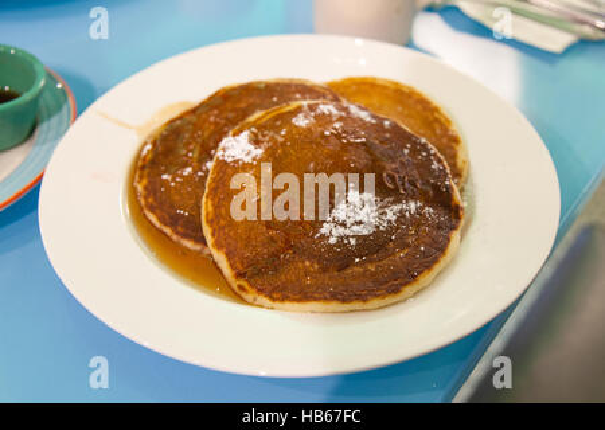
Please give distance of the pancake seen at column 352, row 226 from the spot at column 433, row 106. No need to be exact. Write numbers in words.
Twelve centimetres.
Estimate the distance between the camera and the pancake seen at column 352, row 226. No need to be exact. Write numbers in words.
Forty-five centimetres.
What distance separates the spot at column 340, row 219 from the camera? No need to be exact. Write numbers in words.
Forty-five centimetres.
